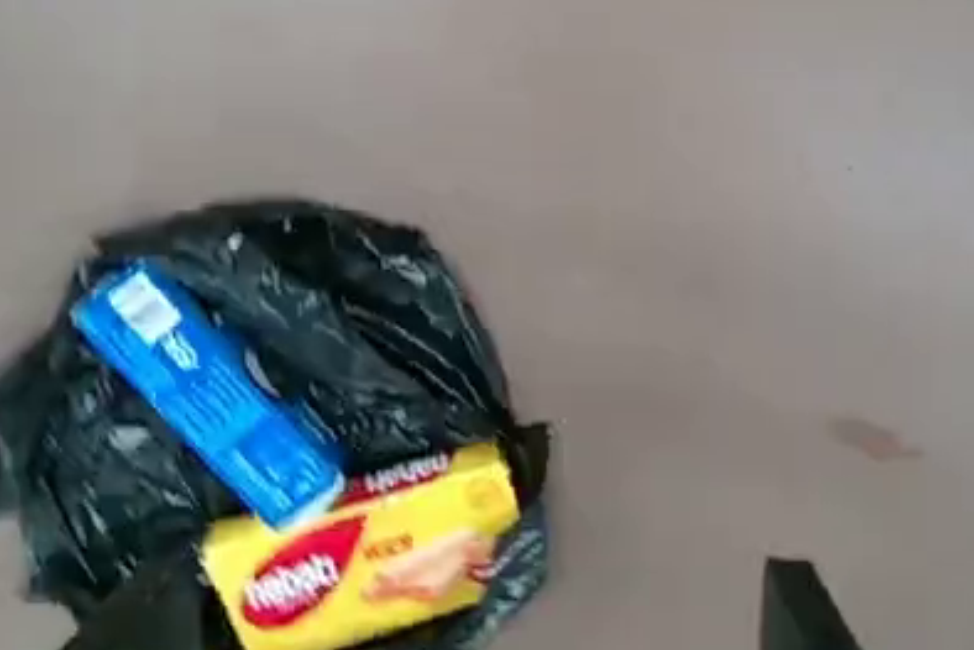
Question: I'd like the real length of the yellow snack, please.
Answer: 19.8 cm

